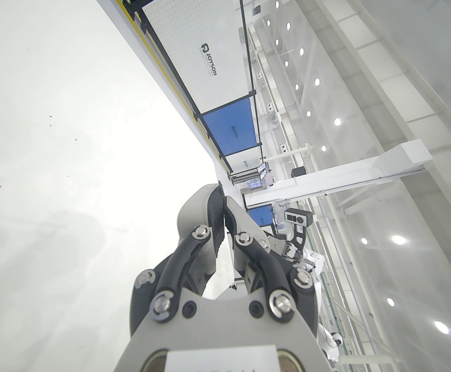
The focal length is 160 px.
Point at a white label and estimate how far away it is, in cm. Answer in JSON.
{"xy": [248, 358], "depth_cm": 4.4}
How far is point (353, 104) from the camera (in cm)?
311.6
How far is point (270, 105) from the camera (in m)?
4.653
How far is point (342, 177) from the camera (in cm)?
314.4
